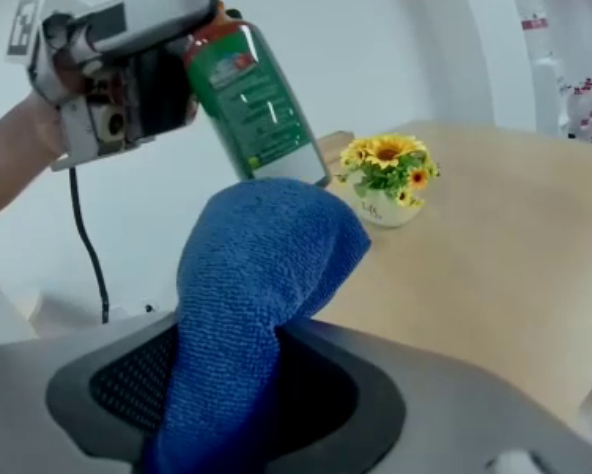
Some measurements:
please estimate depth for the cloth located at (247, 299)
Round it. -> About 9 cm.
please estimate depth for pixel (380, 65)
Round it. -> About 89 cm.
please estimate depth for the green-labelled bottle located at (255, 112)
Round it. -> About 11 cm.
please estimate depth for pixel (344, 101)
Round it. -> About 90 cm.
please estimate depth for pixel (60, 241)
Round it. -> About 70 cm.
